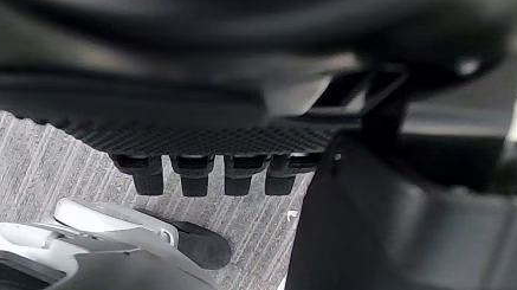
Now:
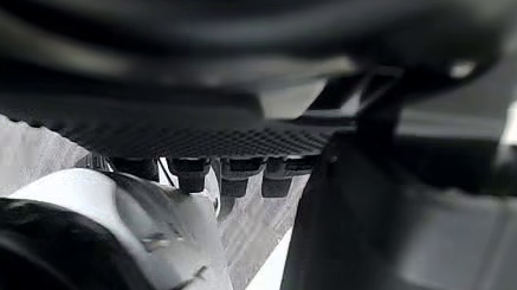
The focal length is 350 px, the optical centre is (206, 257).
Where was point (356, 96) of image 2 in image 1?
on the gripper
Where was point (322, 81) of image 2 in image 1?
on the gripper
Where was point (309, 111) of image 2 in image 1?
on the gripper
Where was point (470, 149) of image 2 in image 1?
on the gripper
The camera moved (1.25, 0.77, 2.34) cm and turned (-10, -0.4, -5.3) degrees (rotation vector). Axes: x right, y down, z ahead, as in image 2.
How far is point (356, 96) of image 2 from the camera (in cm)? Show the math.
In image 1: it moves with the camera, so can't triangulate
Estimated depth ≈ 5.5 cm
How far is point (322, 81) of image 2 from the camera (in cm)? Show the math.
In image 1: it moves with the camera, so can't triangulate
Estimated depth ≈ 5.3 cm
